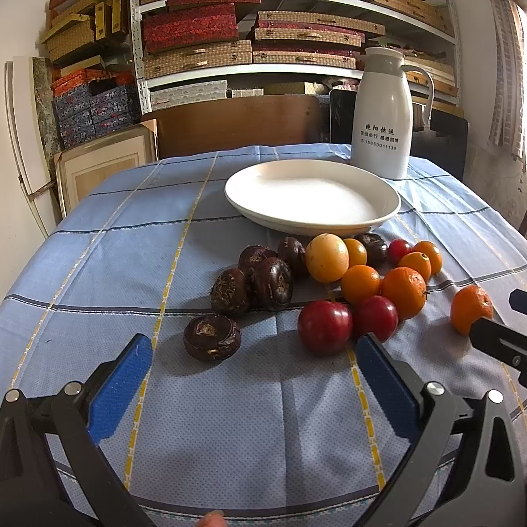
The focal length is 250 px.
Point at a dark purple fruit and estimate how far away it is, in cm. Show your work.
Location: (211, 337)
Endpoints: (183, 341), (240, 333)
Span in the image = sqrt((240 - 183)**2 + (341 - 333)**2) = 58 px
True span ~ 4.2 cm
Depth = focal length * true span / span in the image = 250 * 4.2 / 58 = 18.1 cm
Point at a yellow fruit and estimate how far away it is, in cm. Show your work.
Location: (326, 253)
Endpoints: (319, 234), (334, 281)
Span in the image = sqrt((334 - 319)**2 + (281 - 234)**2) = 49 px
True span ~ 4.2 cm
Depth = focal length * true span / span in the image = 250 * 4.2 / 49 = 21.4 cm
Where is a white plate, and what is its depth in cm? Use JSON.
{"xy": [296, 196], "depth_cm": 37.2}
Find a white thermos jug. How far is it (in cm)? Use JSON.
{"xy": [382, 129], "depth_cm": 39.7}
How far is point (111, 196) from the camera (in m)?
0.459
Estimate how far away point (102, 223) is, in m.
0.366
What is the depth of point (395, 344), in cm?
17.3
